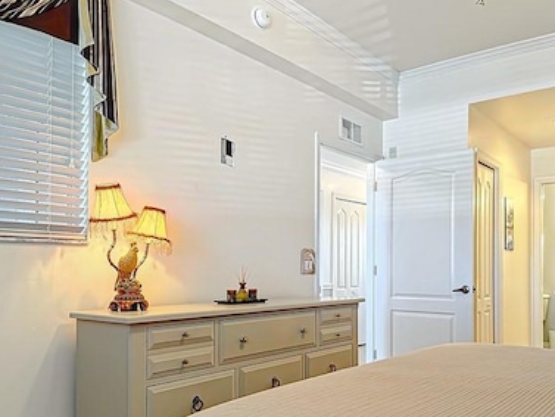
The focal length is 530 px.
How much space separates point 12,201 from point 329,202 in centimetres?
468

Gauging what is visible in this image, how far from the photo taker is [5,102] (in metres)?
2.43

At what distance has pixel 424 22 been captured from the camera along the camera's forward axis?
12.8 feet

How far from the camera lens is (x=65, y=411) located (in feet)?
8.13

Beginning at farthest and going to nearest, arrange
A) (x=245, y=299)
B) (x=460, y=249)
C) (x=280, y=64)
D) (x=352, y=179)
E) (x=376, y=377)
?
(x=352, y=179)
(x=460, y=249)
(x=280, y=64)
(x=245, y=299)
(x=376, y=377)

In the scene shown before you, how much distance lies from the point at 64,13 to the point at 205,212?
123 centimetres

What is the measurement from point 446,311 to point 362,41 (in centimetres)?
232

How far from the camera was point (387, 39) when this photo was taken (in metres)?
4.18

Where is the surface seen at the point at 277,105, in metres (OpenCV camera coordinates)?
(0.01, -0.71, 3.85)

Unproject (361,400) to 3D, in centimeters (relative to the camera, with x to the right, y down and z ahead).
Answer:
(21, 49, 131)

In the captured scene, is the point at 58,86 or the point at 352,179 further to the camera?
the point at 352,179

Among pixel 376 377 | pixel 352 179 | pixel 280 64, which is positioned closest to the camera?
pixel 376 377

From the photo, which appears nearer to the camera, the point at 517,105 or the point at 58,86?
the point at 58,86

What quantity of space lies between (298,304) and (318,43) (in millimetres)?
2009

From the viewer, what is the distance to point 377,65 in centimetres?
464

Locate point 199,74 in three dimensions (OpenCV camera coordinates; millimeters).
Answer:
(-452, -781, 3293)

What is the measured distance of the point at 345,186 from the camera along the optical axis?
701cm

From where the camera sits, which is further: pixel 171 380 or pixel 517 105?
pixel 517 105

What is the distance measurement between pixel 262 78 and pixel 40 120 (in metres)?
1.62

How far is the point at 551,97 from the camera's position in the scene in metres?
4.28

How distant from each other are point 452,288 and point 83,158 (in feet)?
10.3

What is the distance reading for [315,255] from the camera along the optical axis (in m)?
4.09

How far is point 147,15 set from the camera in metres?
3.04
